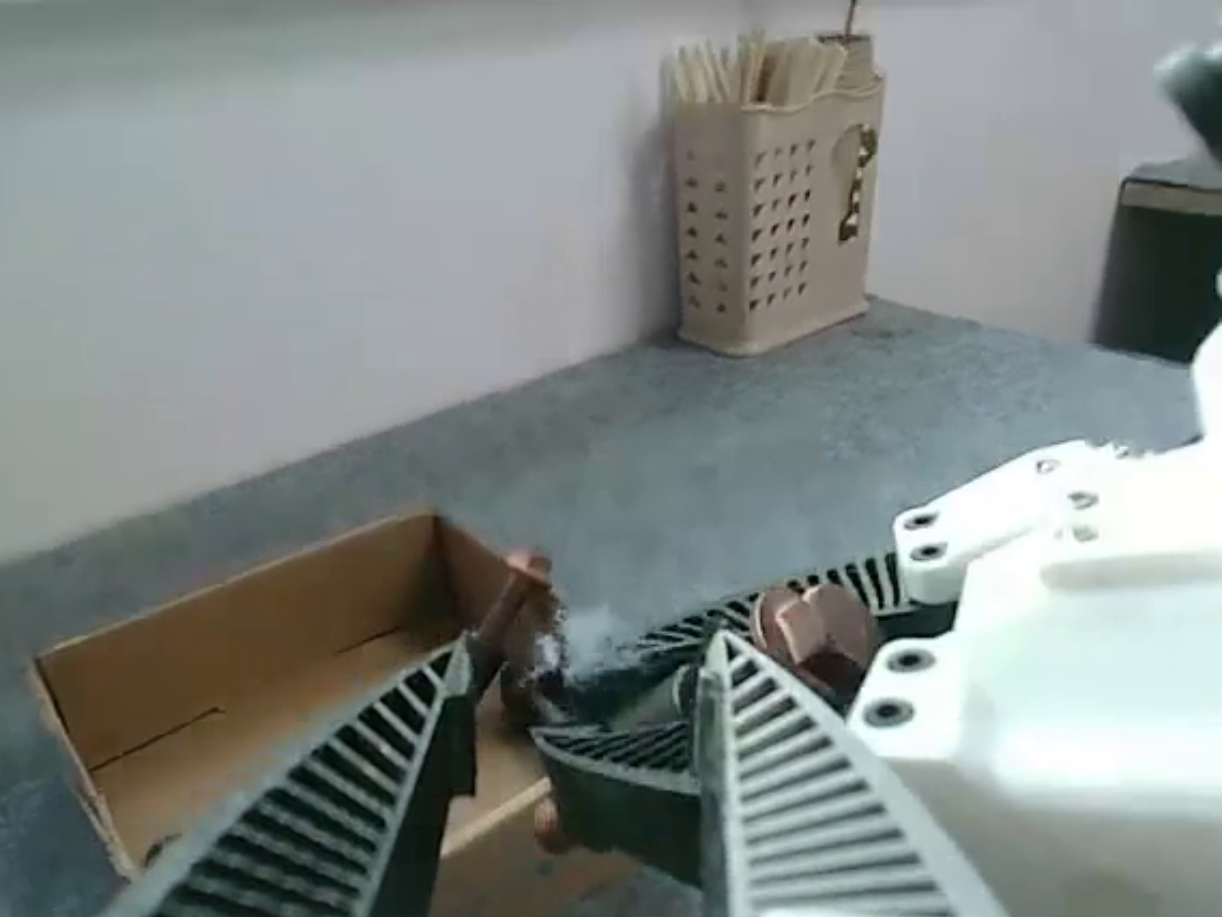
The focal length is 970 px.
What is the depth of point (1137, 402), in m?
0.63
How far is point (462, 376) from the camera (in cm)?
71.5
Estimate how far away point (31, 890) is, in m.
0.36
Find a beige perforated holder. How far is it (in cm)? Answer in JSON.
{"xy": [776, 215], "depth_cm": 72.0}
